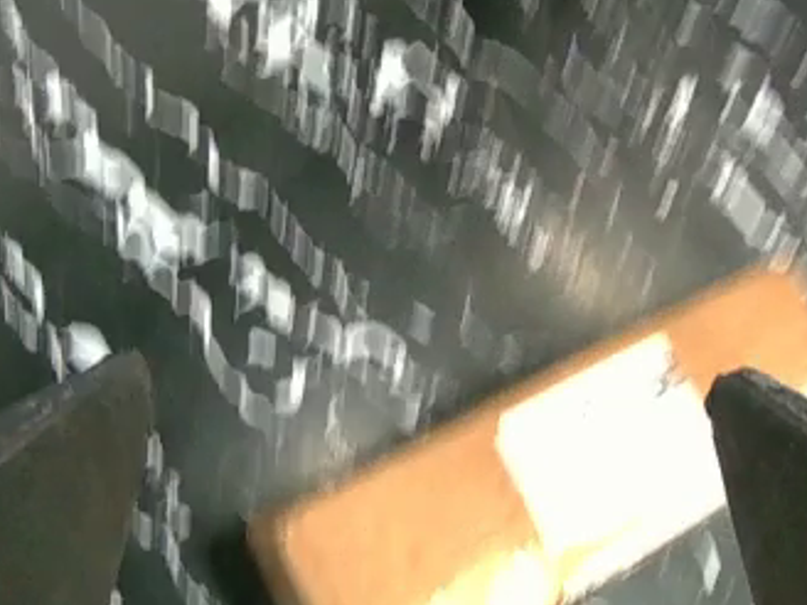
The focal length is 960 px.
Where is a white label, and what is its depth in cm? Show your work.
Position in the image: (606, 453)
Edges: (578, 375), (662, 542)
Span in the image = √((662 − 578)² + (542 − 375)²) = 187 px
True span ≈ 6.7 cm
Depth = focal length × true span / span in the image = 960 × 6.7 / 187 = 34.4 cm
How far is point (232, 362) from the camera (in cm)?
38.9
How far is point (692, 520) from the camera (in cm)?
35.3
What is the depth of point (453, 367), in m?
0.42
